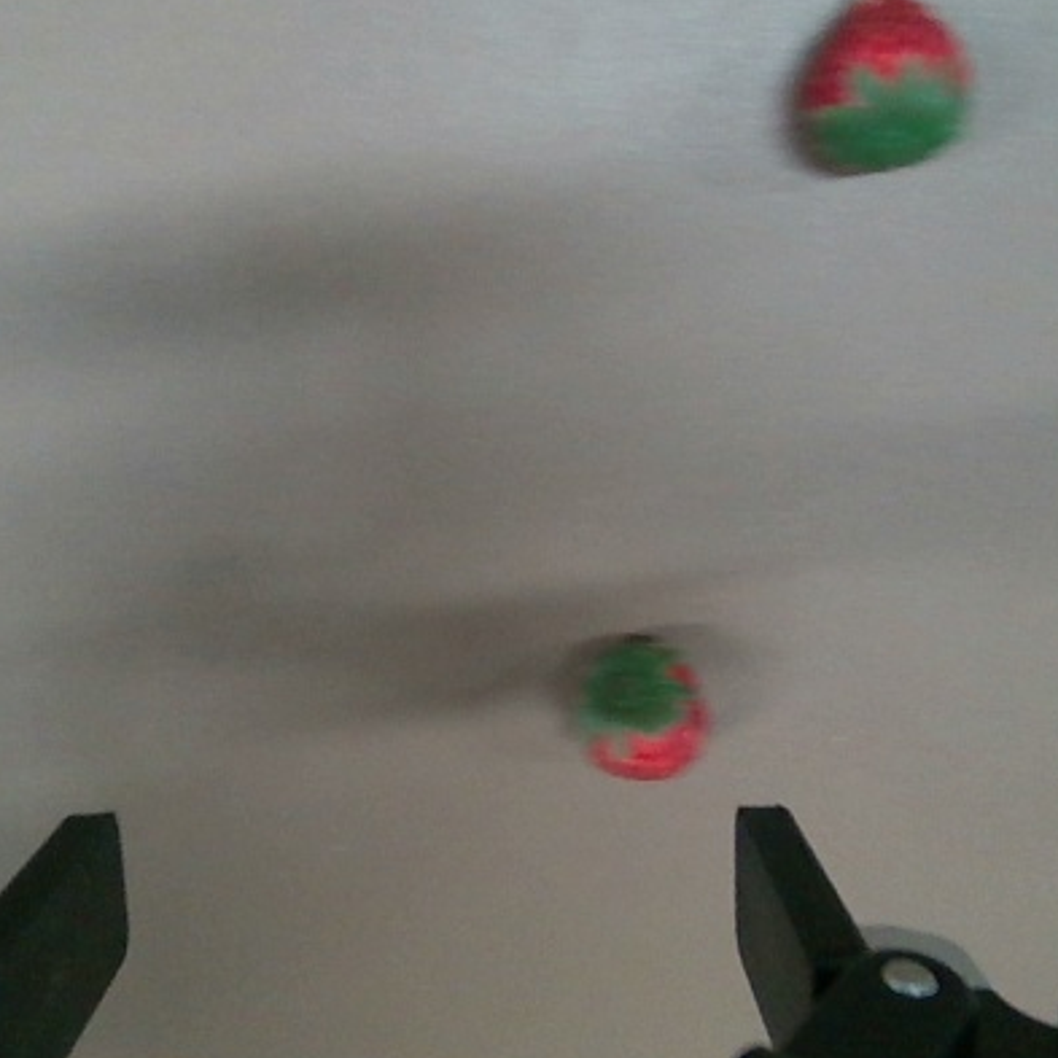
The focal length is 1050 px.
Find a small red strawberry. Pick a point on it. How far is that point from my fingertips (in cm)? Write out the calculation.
Where the fingertips would meet: pixel (430, 825), depth: about 16.4 cm
Small red strawberry: pixel (884, 92), depth: about 19.6 cm
Ahead = object depth - fingertip depth = 19.6 - 16.4 = 3.2 cm
Right of the fingertips: about 8.4 cm
Down from the fingertips: about -12.7 cm
Straight-line distance = sqrt(ahead^2 + right^2 + down^2) = sqrt(3.2^2 + 8.4^2 + (-12.7)^2) = 15.6 cm
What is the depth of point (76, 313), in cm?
24.0
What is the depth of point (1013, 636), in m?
0.253
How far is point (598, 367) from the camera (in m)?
0.239
